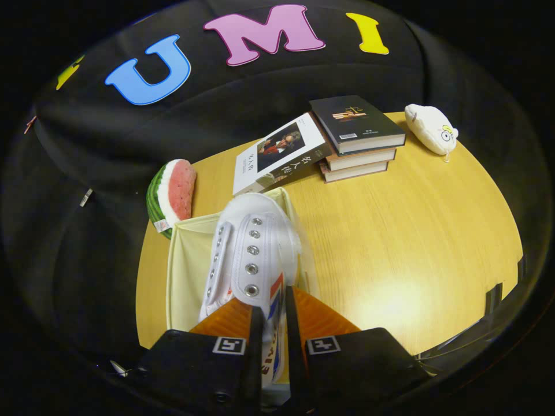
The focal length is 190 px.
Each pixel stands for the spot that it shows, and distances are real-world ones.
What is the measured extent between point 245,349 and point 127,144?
914mm

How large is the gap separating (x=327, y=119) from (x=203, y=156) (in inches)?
21.98

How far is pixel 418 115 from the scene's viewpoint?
35.2 cm

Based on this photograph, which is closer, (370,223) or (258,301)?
(258,301)

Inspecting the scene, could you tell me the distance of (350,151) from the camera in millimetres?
362

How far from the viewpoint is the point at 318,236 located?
383 millimetres

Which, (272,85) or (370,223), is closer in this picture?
(370,223)

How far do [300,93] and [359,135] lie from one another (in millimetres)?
411

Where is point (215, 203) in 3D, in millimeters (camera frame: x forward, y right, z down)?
(540, -183, -16)

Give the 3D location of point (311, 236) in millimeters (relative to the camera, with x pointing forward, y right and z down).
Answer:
(387, 71, 68)

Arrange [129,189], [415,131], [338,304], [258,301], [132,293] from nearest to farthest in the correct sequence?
[258,301], [338,304], [415,131], [132,293], [129,189]

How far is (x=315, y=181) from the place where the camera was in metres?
0.46

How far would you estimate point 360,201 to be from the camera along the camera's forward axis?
0.39 meters

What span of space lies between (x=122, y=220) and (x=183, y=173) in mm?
562

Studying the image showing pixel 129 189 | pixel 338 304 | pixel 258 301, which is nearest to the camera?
pixel 258 301

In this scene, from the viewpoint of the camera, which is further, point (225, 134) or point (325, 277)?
point (225, 134)

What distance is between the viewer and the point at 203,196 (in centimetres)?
58.2

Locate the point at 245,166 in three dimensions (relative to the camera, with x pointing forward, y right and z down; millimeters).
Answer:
(503, -86, -132)

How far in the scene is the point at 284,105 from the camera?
0.62m

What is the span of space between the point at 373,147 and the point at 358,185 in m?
0.11

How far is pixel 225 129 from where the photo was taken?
2.207 feet

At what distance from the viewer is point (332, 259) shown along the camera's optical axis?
34.6 cm

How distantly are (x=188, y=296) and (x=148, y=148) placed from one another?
731mm
